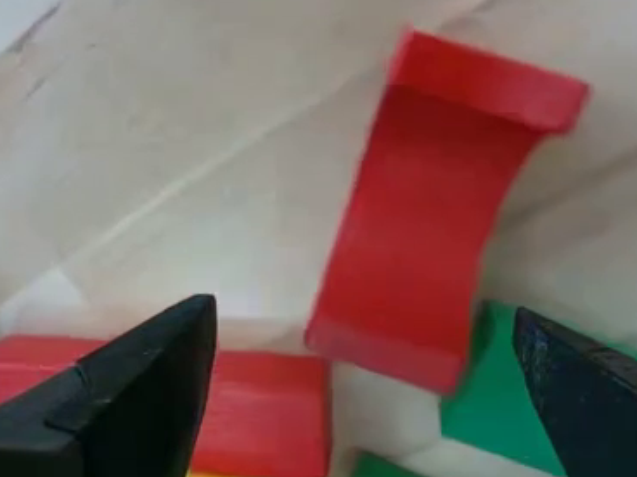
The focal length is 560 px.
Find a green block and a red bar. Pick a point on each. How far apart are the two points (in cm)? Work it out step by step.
Green block: at (511, 407), depth ~ 12.7 cm
Red bar: at (433, 234), depth ~ 10.7 cm
Gap in the image plane ~ 4.6 cm
Depth gap = 12.7 - 10.7 = 2.0 cm
Total distance = sqrt(gap in the image plane**2 + depth gap**2) = sqrt(4.6**2 + 2.0**2) = 5.0 cm
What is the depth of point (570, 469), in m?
0.086
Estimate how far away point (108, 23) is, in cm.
12.1
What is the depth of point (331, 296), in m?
0.109
